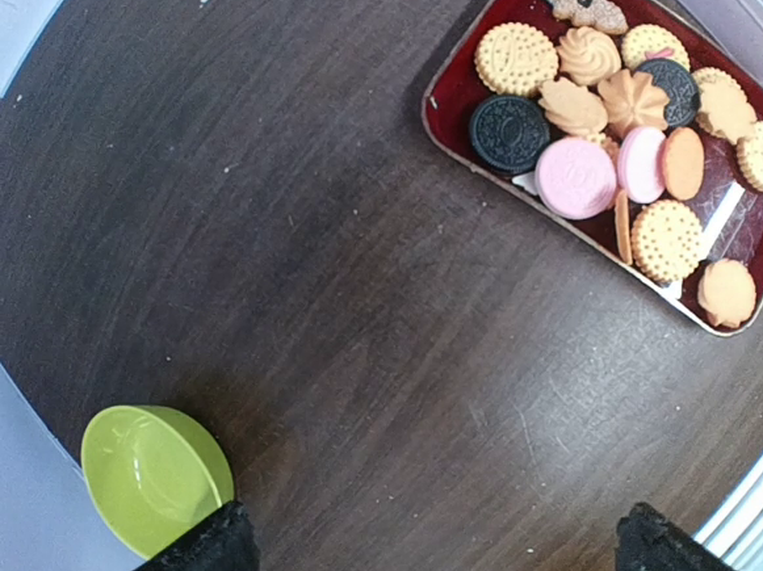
the small lime-green bowl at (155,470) left-right offset from the gripper axis: Left 0.195 m
side offset from the gripper to the red tray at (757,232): Right 0.212 m
the red tray forward offset from the fingertips along the approach axis: 0.174 m
Wrist-cam up/down from the gripper's centerline toward the red tray: Up
the small lime-green bowl forward offset from the fingertips along the approach axis: 0.118 m
